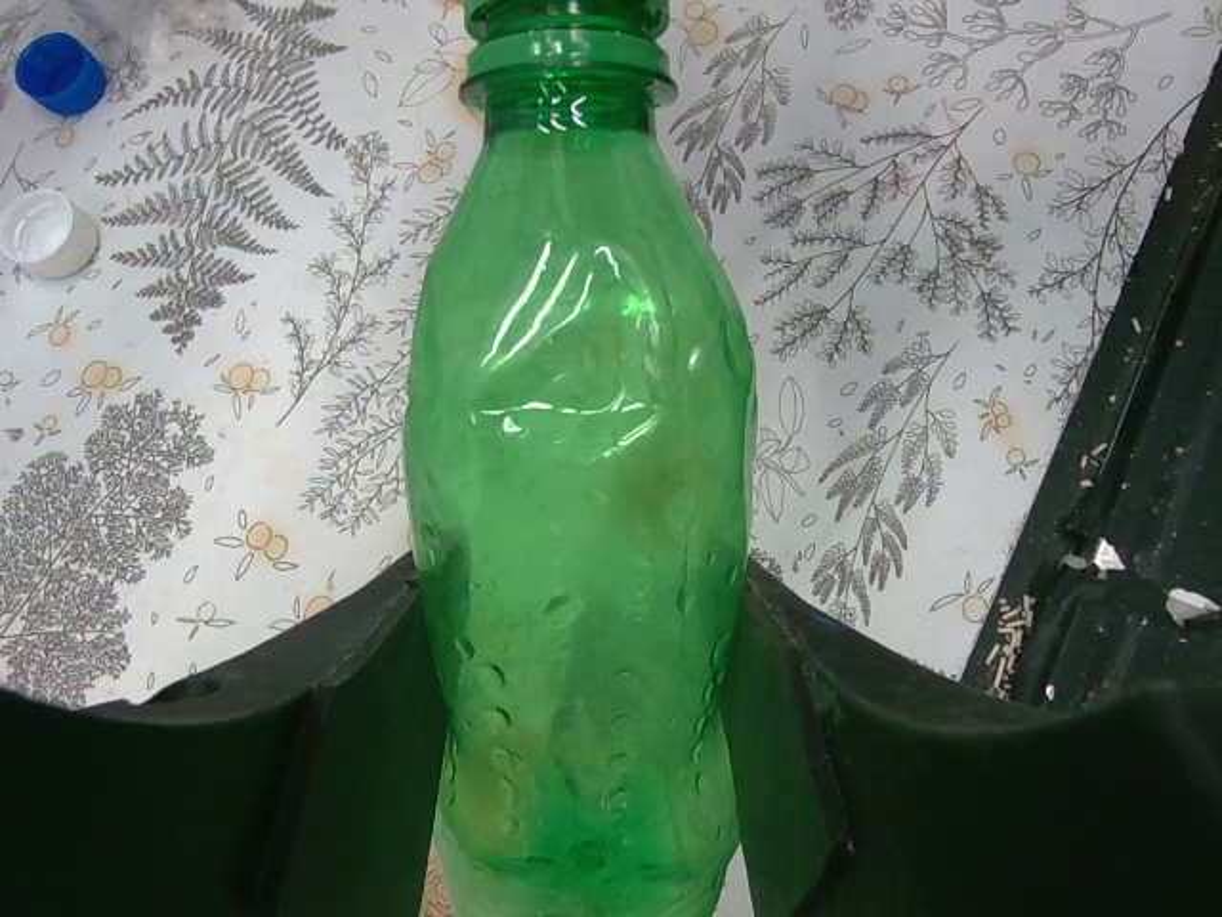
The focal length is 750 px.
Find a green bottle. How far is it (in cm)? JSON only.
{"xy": [583, 478], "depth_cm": 9.6}
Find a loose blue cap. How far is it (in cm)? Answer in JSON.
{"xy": [58, 73], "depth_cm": 30.6}
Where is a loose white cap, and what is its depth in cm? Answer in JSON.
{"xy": [46, 230], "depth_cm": 29.4}
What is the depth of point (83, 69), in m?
0.30
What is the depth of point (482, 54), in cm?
10.1
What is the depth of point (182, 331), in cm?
28.4
